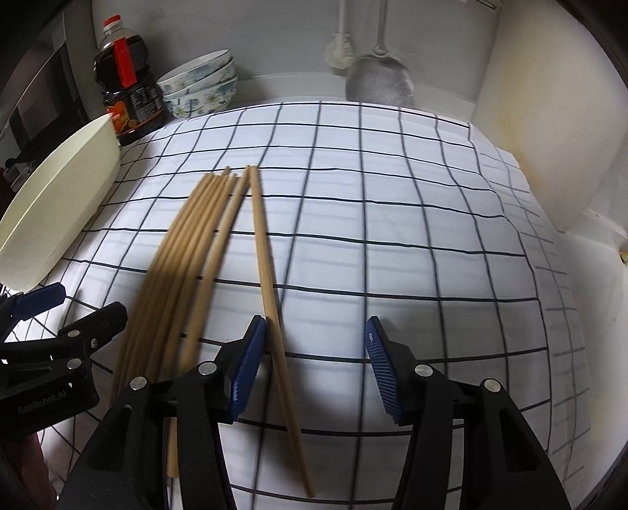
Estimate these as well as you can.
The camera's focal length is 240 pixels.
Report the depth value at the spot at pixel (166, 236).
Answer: 16.1 centimeters.
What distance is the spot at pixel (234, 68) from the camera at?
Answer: Somewhere near 24.9 centimeters.
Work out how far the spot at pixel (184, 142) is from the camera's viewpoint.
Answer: Maybe 23.9 centimeters.
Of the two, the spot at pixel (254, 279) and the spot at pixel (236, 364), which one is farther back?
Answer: Farther: the spot at pixel (254, 279)
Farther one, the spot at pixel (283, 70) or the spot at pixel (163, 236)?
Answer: Looks like the spot at pixel (283, 70).
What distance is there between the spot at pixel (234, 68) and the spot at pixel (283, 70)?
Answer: Roughly 9.1 centimeters in a straight line.
